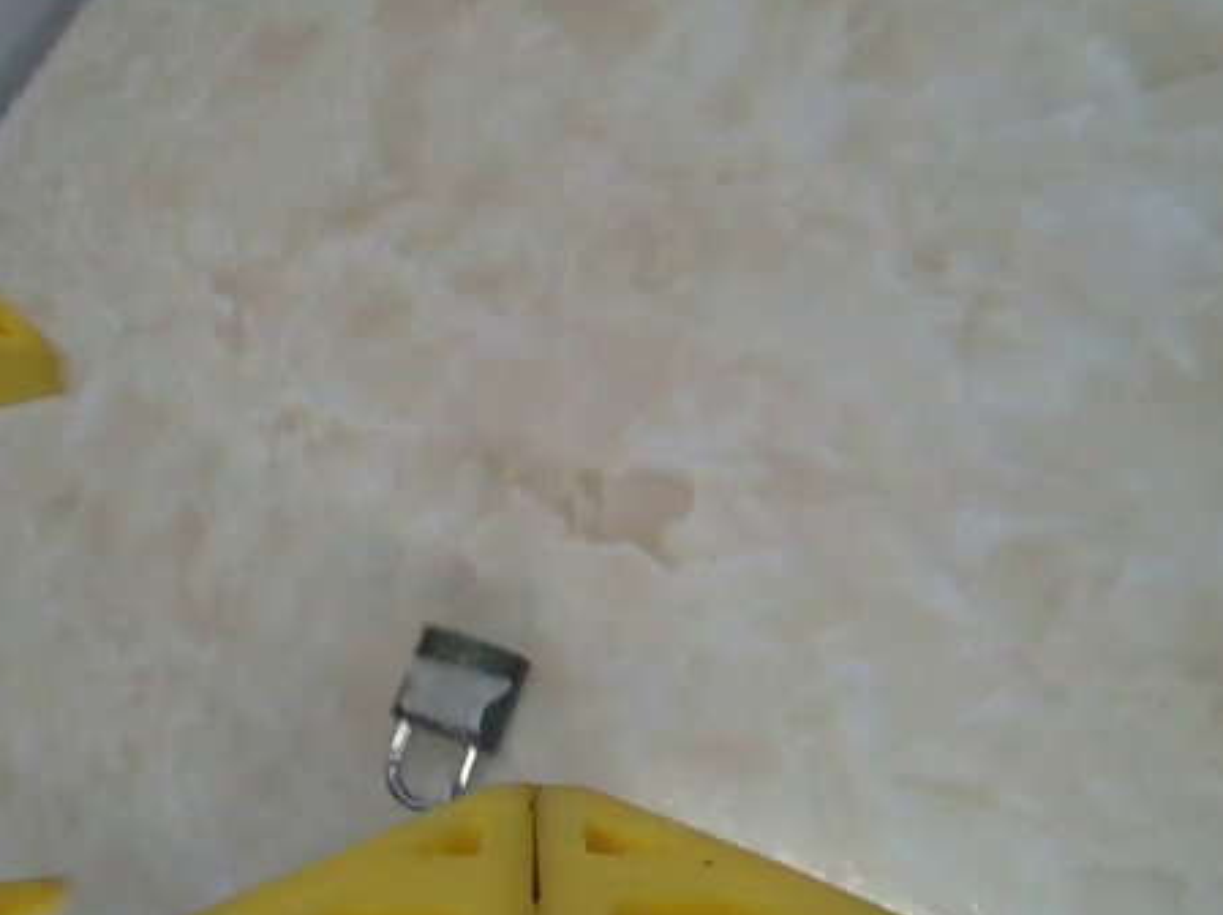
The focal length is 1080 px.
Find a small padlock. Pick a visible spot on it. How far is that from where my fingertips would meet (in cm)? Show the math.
Where the fingertips would meet: pixel (528, 841), depth: about 9.3 cm
Small padlock: pixel (461, 682), depth: about 30.0 cm
Forward = object depth - fingertip depth = 30.0 - 9.3 = 20.7 cm
Right of the fingertips: about -1.7 cm
Down from the fingertips: about 3.3 cm
Straight-line distance = sqrt(forward^2 + right^2 + down^2) = sqrt(20.7^2 + (-1.7)^2 + 3.3^2) = 21.0 cm
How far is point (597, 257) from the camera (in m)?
0.361
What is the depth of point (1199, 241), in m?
0.267
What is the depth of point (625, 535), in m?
0.309
